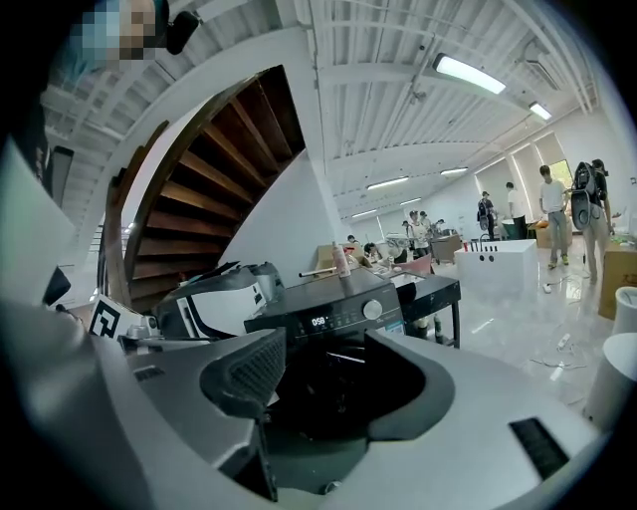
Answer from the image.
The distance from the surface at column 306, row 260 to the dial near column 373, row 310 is 5.2 feet.
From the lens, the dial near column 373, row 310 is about 1.5 feet away.
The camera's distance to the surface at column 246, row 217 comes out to 6.3 feet.
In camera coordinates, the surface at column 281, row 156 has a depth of 5.9 feet.
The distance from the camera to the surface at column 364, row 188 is 14.2 feet.
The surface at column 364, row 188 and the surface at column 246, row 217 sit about 12.3 feet from each other.
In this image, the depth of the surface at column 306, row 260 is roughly 6.6 feet.
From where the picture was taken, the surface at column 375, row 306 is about 1.5 feet away.
